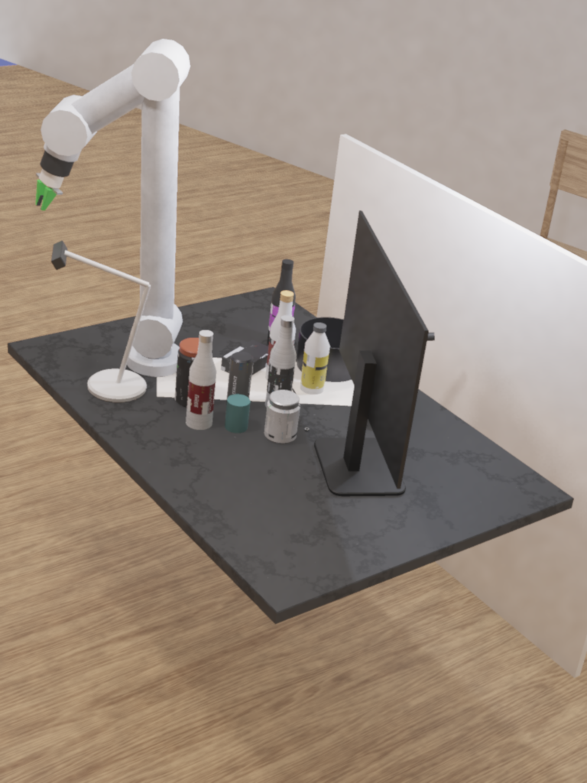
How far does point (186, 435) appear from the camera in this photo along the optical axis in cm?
284.0

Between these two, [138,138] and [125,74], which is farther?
[138,138]

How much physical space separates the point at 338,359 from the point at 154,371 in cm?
44.5

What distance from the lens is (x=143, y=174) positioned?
2.842 metres

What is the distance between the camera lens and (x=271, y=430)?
111.67 inches

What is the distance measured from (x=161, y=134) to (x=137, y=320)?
0.424m

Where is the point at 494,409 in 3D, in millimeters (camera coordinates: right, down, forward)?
(509, 45, 3201)

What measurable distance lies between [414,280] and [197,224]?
7.393ft

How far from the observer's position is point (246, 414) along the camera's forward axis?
9.374 feet

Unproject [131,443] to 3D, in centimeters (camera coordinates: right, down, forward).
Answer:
(-35.7, 11.4, 278.9)

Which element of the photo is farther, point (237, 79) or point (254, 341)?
point (237, 79)

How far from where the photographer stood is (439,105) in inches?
220.22

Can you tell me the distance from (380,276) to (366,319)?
0.137 metres

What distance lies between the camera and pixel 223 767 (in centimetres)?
280.2

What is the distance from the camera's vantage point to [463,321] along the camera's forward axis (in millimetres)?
3224

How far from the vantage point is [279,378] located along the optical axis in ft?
9.602

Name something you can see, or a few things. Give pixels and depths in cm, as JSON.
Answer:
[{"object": "monitor", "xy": [376, 375], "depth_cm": 264.3}, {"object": "jar", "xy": [282, 417], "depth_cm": 281.0}]

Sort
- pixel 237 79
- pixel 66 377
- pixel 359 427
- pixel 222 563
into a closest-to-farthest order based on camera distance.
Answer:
1. pixel 222 563
2. pixel 359 427
3. pixel 66 377
4. pixel 237 79
